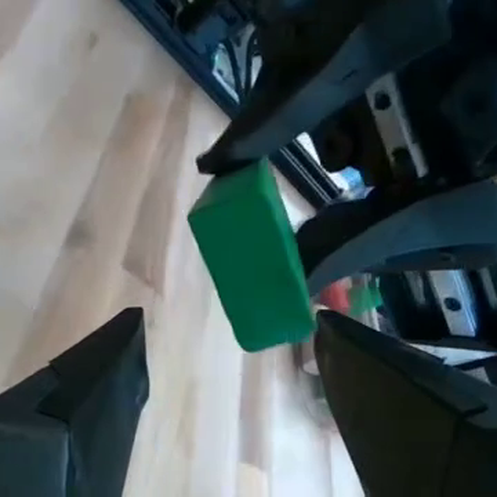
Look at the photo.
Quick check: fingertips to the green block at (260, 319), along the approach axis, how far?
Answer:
About 1.3 centimetres along the axis.
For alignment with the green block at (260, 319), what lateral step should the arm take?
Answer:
Approximately 0.7 centimetres to the right.
